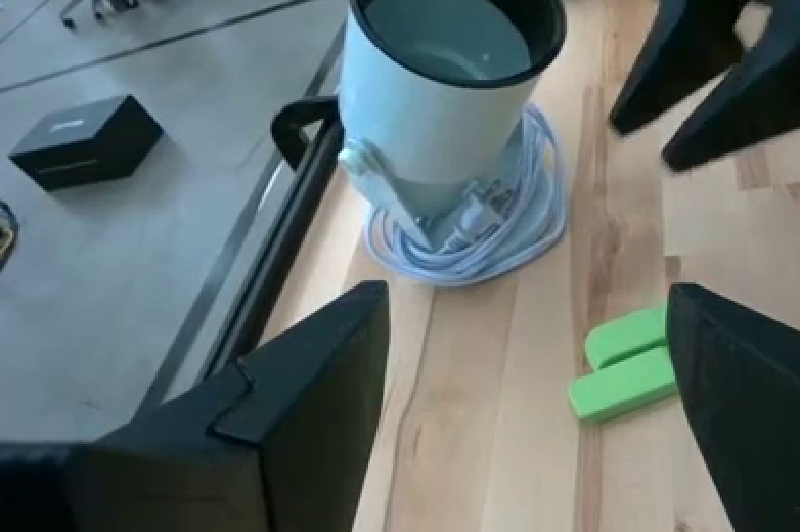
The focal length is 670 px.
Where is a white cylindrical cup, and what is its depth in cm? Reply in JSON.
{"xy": [455, 31], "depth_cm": 40.3}
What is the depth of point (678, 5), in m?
0.270
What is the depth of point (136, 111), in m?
2.726
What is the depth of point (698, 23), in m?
0.272
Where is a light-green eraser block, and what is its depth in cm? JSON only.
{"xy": [623, 387], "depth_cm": 32.4}
